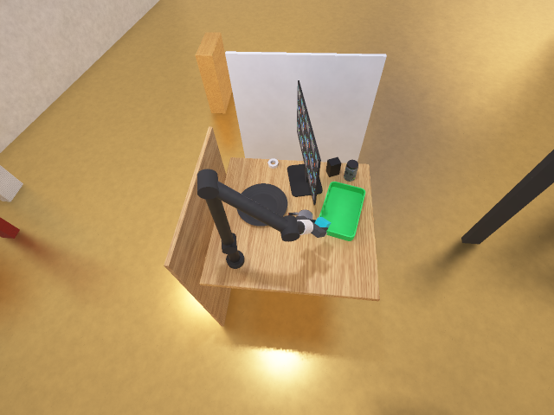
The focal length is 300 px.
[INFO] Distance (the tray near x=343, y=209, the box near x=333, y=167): 0.24 metres
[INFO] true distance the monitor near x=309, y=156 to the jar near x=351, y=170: 0.32 metres
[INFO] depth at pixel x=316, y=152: 1.19 metres
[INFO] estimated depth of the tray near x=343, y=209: 1.55 metres
